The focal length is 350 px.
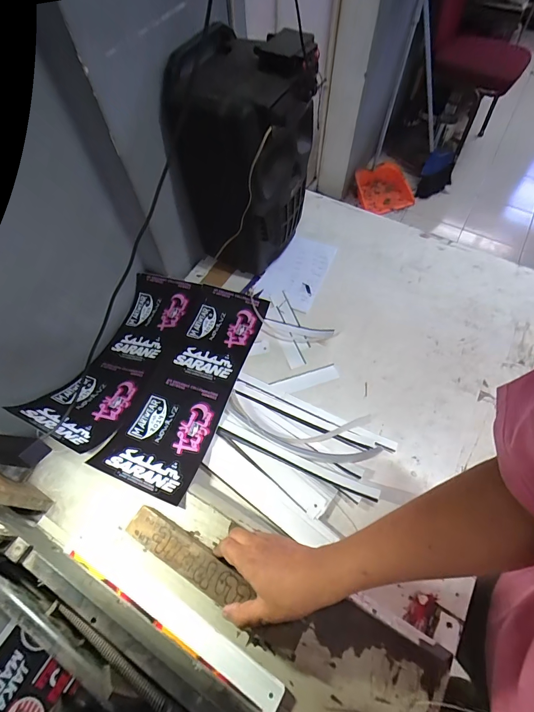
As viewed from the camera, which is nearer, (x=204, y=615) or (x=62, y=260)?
(x=204, y=615)

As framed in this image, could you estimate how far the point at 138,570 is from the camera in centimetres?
47.4

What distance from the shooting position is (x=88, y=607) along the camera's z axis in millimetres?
354

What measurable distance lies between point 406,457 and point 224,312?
0.427 metres

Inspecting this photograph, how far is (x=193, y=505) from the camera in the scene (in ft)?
1.682

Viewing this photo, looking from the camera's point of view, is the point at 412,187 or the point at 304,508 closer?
the point at 304,508

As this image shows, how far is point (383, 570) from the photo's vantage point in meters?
0.355

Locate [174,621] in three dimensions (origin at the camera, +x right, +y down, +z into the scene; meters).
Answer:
(-0.115, 0.330, 0.442)

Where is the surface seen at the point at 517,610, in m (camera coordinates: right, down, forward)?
(0.308, 0.311, 0.435)

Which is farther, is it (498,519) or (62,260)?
(62,260)

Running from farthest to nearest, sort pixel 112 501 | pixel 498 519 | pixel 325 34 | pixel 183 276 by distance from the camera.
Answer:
pixel 325 34
pixel 183 276
pixel 112 501
pixel 498 519

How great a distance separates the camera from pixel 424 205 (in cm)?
208.8

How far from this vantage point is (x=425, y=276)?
0.774 m

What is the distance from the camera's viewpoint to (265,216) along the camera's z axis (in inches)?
25.22

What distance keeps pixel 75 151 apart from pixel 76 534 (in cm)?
55.5

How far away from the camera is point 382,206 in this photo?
199.6 cm

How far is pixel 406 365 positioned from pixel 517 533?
386 millimetres

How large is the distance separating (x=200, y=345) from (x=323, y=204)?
488 mm

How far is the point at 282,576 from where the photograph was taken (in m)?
0.385

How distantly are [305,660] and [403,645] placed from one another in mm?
122

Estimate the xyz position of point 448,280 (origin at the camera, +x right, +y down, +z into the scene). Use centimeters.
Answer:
(39.5, -16.4, 77.2)

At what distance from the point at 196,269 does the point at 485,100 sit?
243.0 centimetres

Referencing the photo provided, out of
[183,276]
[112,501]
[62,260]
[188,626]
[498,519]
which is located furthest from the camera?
[183,276]
